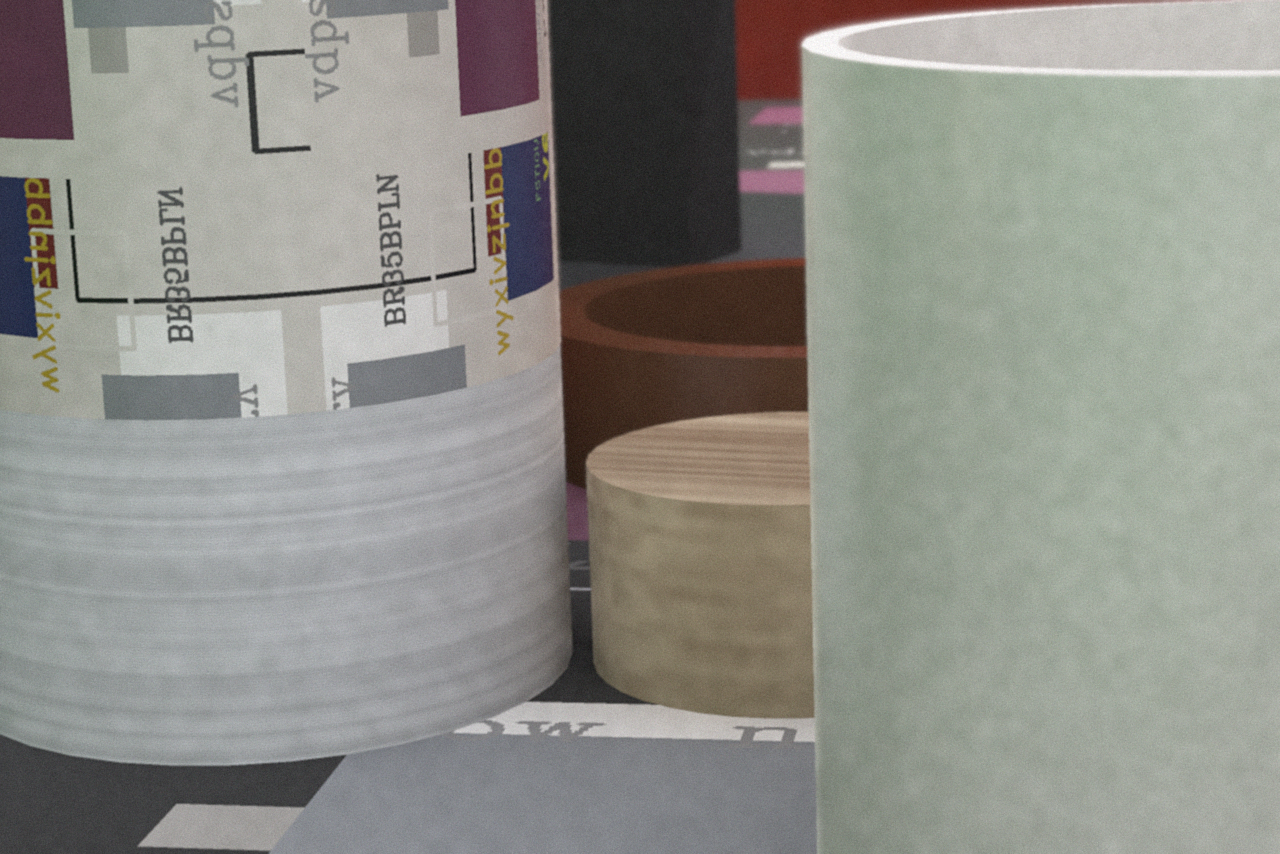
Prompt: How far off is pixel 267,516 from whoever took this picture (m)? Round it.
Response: ~0.29 m.

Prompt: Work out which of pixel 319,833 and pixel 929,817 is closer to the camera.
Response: Pixel 929,817.

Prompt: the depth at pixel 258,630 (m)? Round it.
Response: ~0.29 m.

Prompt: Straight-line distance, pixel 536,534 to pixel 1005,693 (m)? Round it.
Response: ~0.11 m.

